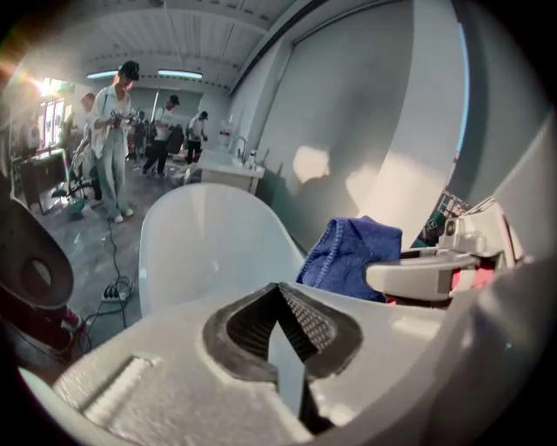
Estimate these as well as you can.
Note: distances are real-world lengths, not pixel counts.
(1) need distance pixel (354, 135) to pixel (246, 273)
Tell me briefly.
Solution: The straight-line distance between pixel (354, 135) and pixel (246, 273) is 102.1 cm.
(2) How far does the camera sit from pixel (173, 213)? Tell me briefly.
Solution: Pixel (173, 213) sits 53.6 cm from the camera.
(3) Estimate depth: pixel (354, 135). Tell me briefly.
Solution: The camera sees pixel (354, 135) at a depth of 56.1 cm.
(4) From the camera's viewpoint, is pixel (315, 118) closer in than pixel (177, 243)? Yes or no?
Solution: No.
(5) need distance pixel (173, 213) to pixel (315, 118)
Use a full sentence.
Solution: The direct distance between pixel (173, 213) and pixel (315, 118) works out to 105.8 cm.
